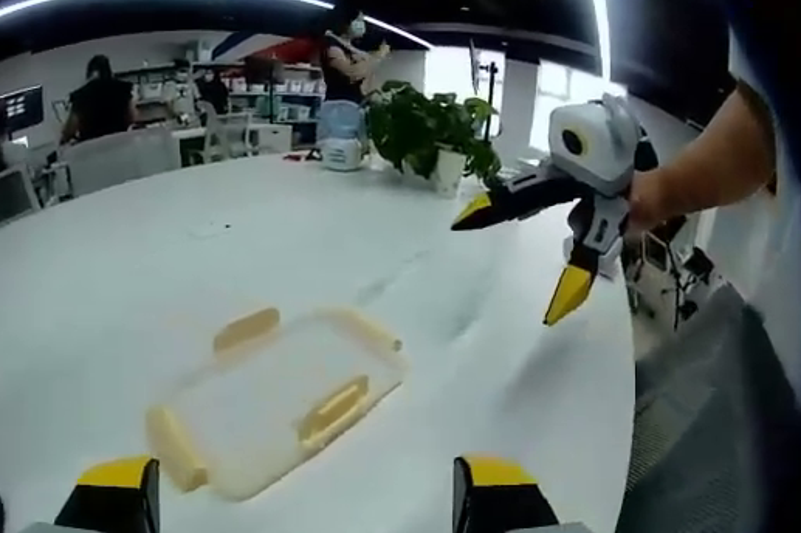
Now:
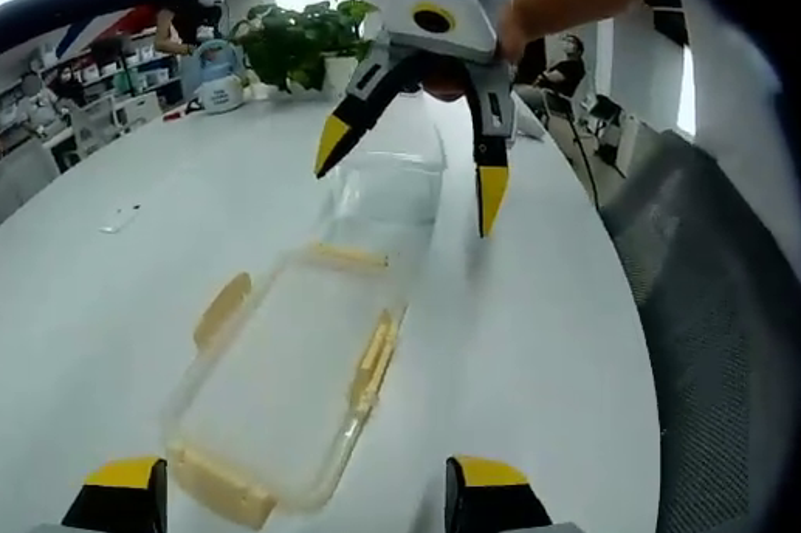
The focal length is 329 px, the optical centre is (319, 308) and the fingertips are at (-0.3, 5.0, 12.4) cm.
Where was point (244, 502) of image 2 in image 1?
[184, 466]
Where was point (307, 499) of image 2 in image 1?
[232, 489]
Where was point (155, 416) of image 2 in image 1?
[158, 390]
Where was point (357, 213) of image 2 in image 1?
[398, 298]
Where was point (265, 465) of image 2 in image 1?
[215, 450]
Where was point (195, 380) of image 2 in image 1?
[200, 374]
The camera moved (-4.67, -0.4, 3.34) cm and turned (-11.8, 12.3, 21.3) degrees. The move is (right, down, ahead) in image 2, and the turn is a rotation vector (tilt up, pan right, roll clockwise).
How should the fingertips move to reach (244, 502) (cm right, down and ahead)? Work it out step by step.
Same point in image 1: (184, 466)
Lens distortion: large, but it mostly cancels out here
With the camera's turn undone = (184, 466) rotated by (11.8, -12.3, -21.3) degrees = (169, 451)
Parallax in x = 169 - 244 = -75 px
Pixels from centre = 169 - 319 = -150 px
Depth = (focal length * move right - pixels from centre * move ahead) / parallax = (329 * (-4.67) - (-150) * 3.34) / (-75) = (-1536.43 - (-501)) / (-75) = -1035.43 / (-75) = 13.8 cm
Right of the camera ≈ -3.7 cm
Down from the camera ≈ 9.5 cm
Offset = (right, down, depth) - fingertips = (-3.7, 9.5, 13.8) - (-0.3, 5.0, 12.4) = (-3.4, 4.5, 1.4) cm
Between the fingers? no
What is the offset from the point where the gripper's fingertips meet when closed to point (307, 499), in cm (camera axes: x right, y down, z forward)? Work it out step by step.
Same point in image 1: (232, 489)
Lens distortion: large, but it mostly cancels out here
With the camera's turn undone = (232, 489) rotated by (11.8, -12.3, -21.3) degrees = (224, 448)
Parallax in x = 224 - 307 = -83 px
Pixels from centre = 224 - 319 = -95 px
Depth = (focal length * move right - pixels from centre * move ahead) / parallax = (329 * (-4.67) - (-95) * 3.34) / (-83) = (-1536.43 - (-317.3)) / (-83) = -1219.13 / (-83) = 14.7 cm
Right of the camera ≈ -0.6 cm
Down from the camera ≈ 9.7 cm
Offset = (right, down, depth) - fingertips = (-0.6, 9.7, 14.7) - (-0.3, 5.0, 12.4) = (-0.3, 4.7, 2.3) cm
Between the fingers? no
